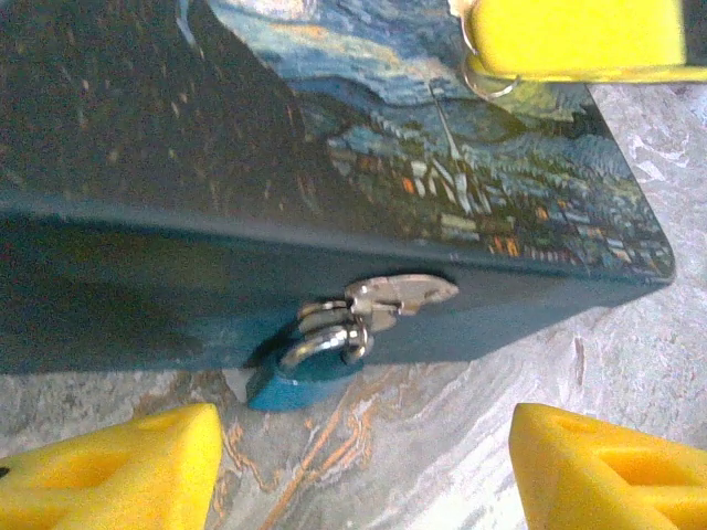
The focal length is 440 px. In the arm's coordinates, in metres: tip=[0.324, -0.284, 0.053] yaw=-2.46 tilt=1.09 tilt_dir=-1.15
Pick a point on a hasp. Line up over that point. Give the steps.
Hasp: at (400, 293)
Going straight down, the gripper lands at: (305, 455)
Offset right in the image ≈ -0.007 m (as if seen from straight overhead; perspective puts the point's pixel right of the landing spot)
Offset up in the image ≈ 0.017 m
Image right, in the arm's axes = (cos(yaw), sin(yaw)) = (cos(-2.46), sin(-2.46)) = (-0.777, -0.630)
Image up, in the arm's axes = (-sin(yaw), cos(yaw)) = (0.630, -0.777)
Move = offset right × image right + offset up × image up = -0.007 × (-0.777, -0.630) + 0.017 × (0.630, -0.777) = (0.016, -0.009) m
Target = tip + move = (0.324, -0.284) + (0.016, -0.009) = (0.340, -0.293) m
Length of the move = √(0.016² + (-0.009)²) = 0.018 m
Already lined up (within 0.02 m)? 0.018 < 0.02, so yes
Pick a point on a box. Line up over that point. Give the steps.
Box: at (133, 287)
Going straight down, the gripper lands at: (305, 455)
Offset right in the image ≈ -0.049 m
Offset up in the image ≈ 0.010 m
Image right, in the arm's axes = (cos(yaw), sin(yaw)) = (cos(-2.46), sin(-2.46)) = (-0.777, -0.630)
Image up, in the arm's axes = (-sin(yaw), cos(yaw)) = (0.630, -0.777)
Move = offset right × image right + offset up × image up = -0.049 × (-0.777, -0.630) + 0.010 × (0.630, -0.777) = (0.044, 0.023) m
Target = tip + move = (0.324, -0.284) + (0.044, 0.023) = (0.368, -0.261) m
Length of the move = √(0.044² + 0.023²) = 0.050 m
Already lined up (within 0.02 m)? 0.050 ≥ 0.02, so no
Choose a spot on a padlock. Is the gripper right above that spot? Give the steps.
Padlock: at (296, 384)
Going straight down, the gripper lands at: (305, 455)
Offset right in the image ≈ -0.012 m
Offset up in the image ≈ 0.011 m
Image right, in the arm's axes = (cos(yaw), sin(yaw)) = (cos(-2.46), sin(-2.46)) = (-0.777, -0.630)
Image up, in the arm's axes = (-sin(yaw), cos(yaw)) = (0.630, -0.777)
Move = offset right × image right + offset up × image up = -0.012 × (-0.777, -0.630) + 0.011 × (0.630, -0.777) = (0.016, -0.001) m
Target = tip + move = (0.324, -0.284) + (0.016, -0.001) = (0.340, -0.285) m
Length of the move = √(0.016² + (-0.001)²) = 0.016 m
Lined up (within 0.02 m)? 0.016 < 0.02, so yes
